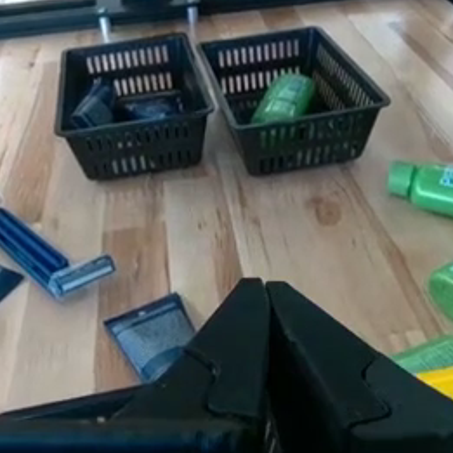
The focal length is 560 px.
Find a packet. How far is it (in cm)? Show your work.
Location: (148, 334)
Edges: (122, 353), (189, 320)
Apparent span = √((189 - 122)² + (353 - 320)²) = 75 px
True span ≈ 3.9 cm
Distance from the camera = focal length × true span / apparent span = 560 × 3.9 / 75 = 29.1 cm
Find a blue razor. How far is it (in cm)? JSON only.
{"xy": [28, 240], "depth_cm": 36.6}
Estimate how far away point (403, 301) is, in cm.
31.6
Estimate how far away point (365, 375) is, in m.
0.069
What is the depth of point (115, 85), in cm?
52.0
